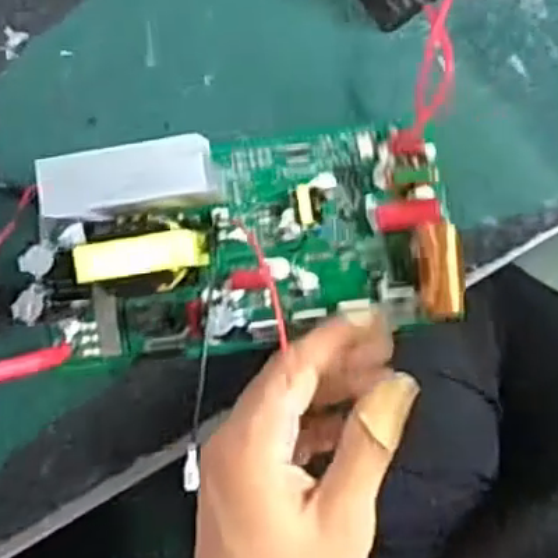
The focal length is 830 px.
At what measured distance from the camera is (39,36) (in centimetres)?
39.7

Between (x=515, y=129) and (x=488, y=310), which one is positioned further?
(x=488, y=310)

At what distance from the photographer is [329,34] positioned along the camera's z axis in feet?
1.257

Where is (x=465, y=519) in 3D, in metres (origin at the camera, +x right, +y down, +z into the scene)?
(0.107, 0.137, 0.482)

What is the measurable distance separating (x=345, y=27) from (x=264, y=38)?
0.039m

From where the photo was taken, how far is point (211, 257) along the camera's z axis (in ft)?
1.233

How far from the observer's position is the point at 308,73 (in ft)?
1.265

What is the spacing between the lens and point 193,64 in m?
0.390

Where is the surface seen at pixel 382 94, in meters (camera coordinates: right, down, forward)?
(0.048, -0.086, 0.377)

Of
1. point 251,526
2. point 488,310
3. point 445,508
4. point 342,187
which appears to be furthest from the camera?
point 488,310

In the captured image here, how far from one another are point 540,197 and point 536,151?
0.022 m

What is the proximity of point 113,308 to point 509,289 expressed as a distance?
27.5cm

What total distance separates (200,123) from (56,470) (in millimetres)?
175

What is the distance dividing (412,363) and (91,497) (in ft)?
0.703

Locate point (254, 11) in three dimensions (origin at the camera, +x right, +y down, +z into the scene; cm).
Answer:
(-1.2, -12.8, 38.6)

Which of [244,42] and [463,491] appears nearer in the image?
[244,42]

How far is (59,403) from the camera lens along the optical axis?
390mm

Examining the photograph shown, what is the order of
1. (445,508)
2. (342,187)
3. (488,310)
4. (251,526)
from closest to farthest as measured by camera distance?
(251,526) → (342,187) → (445,508) → (488,310)

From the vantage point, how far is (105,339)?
0.391 metres

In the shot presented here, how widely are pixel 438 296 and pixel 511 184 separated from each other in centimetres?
7.1

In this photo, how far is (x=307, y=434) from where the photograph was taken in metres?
0.380

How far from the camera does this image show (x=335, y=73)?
1.257 ft
